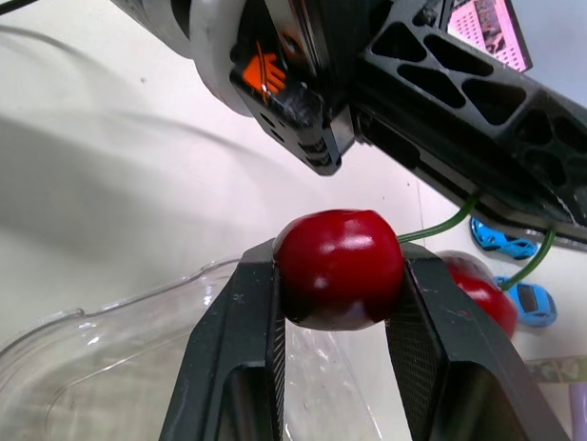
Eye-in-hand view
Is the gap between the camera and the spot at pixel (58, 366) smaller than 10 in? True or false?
True
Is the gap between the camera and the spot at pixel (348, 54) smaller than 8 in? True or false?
True
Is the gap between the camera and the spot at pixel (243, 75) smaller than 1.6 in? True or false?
False
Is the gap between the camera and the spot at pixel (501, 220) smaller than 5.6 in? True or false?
True
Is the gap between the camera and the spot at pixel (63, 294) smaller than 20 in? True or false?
True
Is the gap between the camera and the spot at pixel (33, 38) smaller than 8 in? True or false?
False
